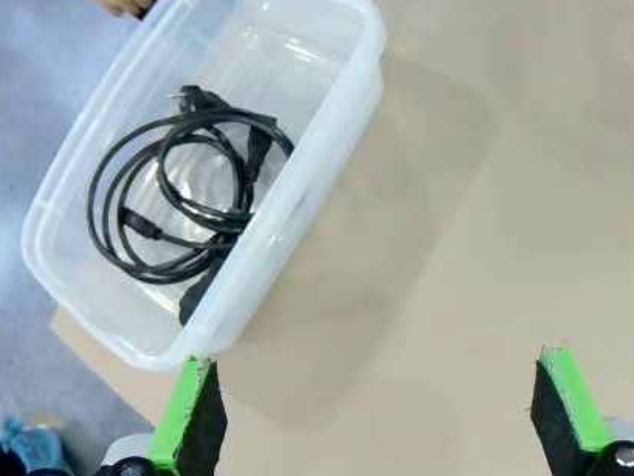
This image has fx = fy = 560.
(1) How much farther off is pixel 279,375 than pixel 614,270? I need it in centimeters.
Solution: 7.0 cm.
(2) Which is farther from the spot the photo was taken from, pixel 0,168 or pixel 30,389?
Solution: Pixel 0,168.
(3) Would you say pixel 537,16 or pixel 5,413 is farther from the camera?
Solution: Pixel 5,413.
